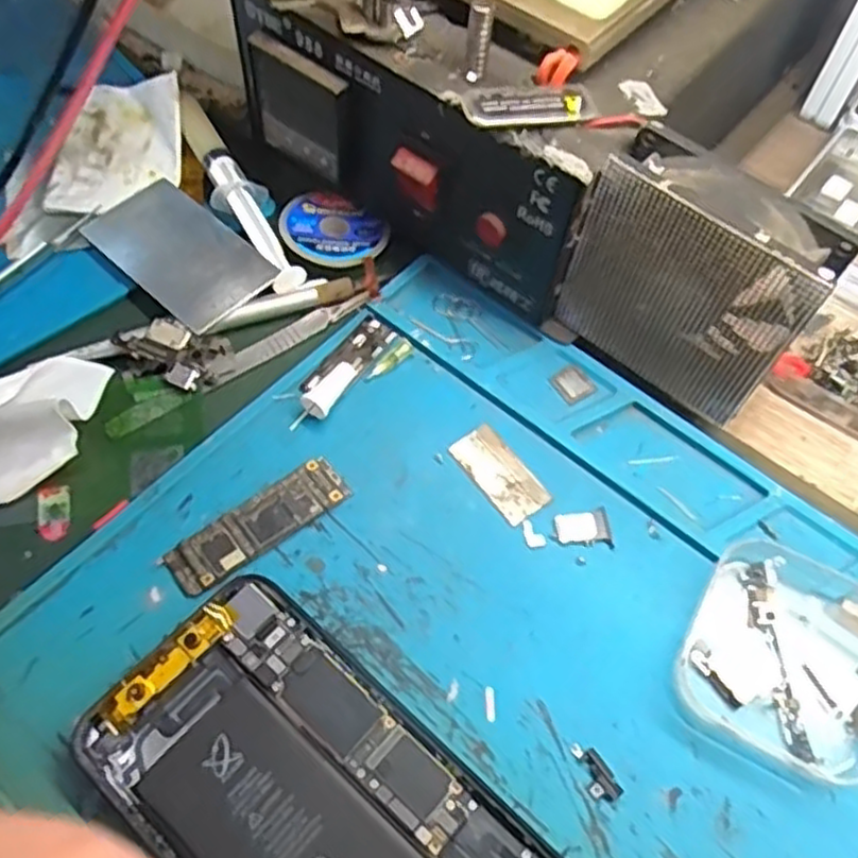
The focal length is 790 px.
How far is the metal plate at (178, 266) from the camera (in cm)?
32.6
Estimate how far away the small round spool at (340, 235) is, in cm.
33.3
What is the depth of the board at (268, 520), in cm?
27.0
